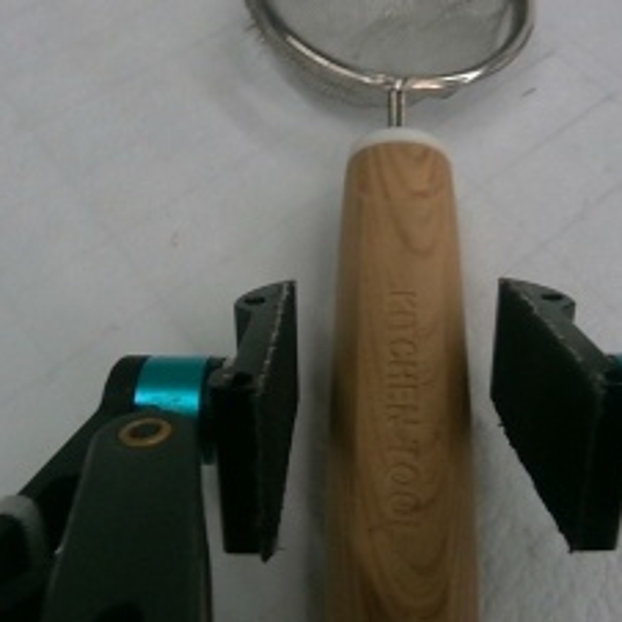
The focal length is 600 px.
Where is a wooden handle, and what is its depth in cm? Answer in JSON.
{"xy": [403, 549], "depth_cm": 7.5}
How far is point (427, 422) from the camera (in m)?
0.082
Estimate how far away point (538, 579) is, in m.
0.098
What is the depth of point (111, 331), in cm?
11.7
